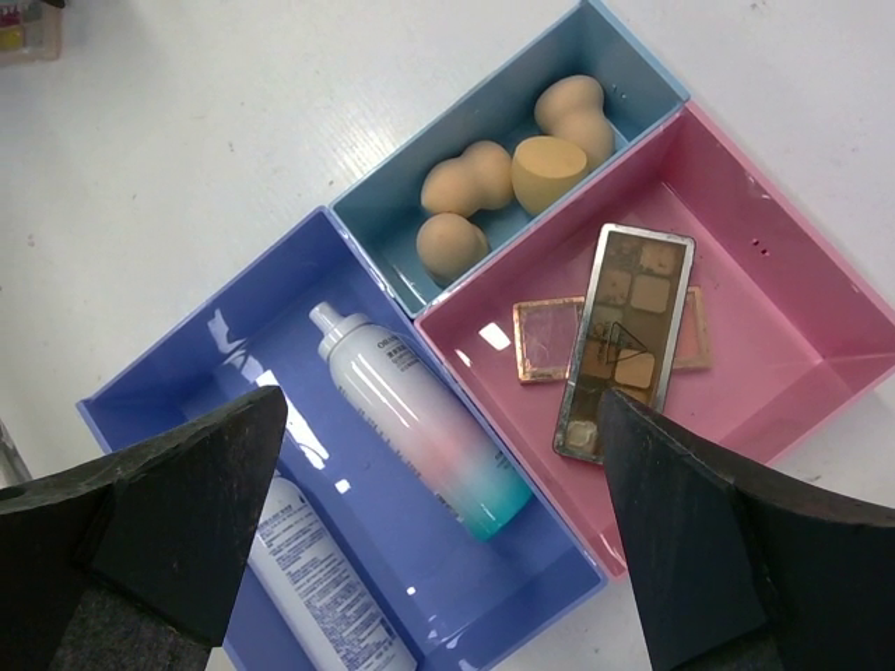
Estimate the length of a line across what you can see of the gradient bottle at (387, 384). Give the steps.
True span ≈ 15.5 cm
Edges: (316, 308), (512, 517)
Apparent span = √((512 − 316)² + (517 − 308)²) = 287 px
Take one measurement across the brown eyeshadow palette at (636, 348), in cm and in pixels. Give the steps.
True span ≈ 5.1 cm
Edges: (578, 336), (673, 357)
Apparent span = √((673 − 578)² + (357 − 336)²) = 97 px
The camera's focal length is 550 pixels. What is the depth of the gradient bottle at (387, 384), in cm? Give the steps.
Depth = focal length × true span ÷ apparent span = 550 × 15.5 ÷ 287 = 29.7 cm
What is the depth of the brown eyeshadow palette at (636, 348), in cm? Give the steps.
Depth = focal length × true span ÷ apparent span = 550 × 5.1 ÷ 97 = 28.9 cm
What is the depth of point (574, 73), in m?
0.309
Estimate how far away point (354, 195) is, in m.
0.278
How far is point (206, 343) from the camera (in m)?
0.314
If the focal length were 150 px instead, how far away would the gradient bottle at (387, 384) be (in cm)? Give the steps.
Depth = focal length × true span ÷ apparent span = 150 × 15.5 ÷ 287 = 8.1 cm
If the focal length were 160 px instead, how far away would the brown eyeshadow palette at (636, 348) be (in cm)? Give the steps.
Depth = focal length × true span ÷ apparent span = 160 × 5.1 ÷ 97 = 8.4 cm
